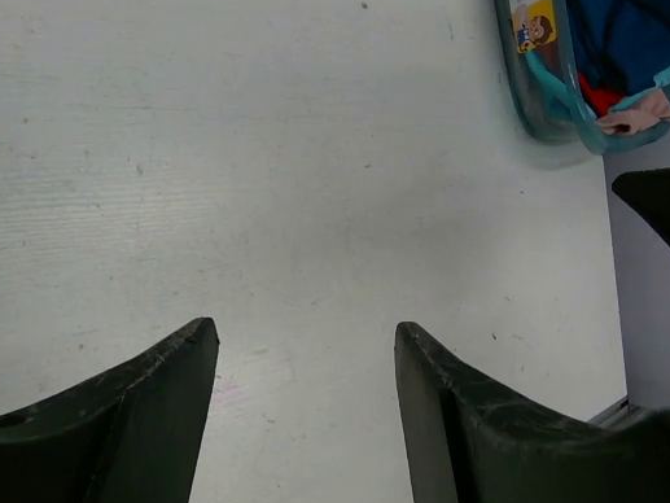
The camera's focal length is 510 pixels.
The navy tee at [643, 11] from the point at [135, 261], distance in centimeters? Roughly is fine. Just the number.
60
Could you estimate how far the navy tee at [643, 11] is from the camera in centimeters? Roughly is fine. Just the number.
58
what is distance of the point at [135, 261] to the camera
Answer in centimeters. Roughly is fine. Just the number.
33
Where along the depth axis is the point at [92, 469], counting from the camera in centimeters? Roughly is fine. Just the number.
7
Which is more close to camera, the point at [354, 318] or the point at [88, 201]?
point at [88, 201]
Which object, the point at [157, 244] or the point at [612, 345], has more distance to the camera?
point at [612, 345]
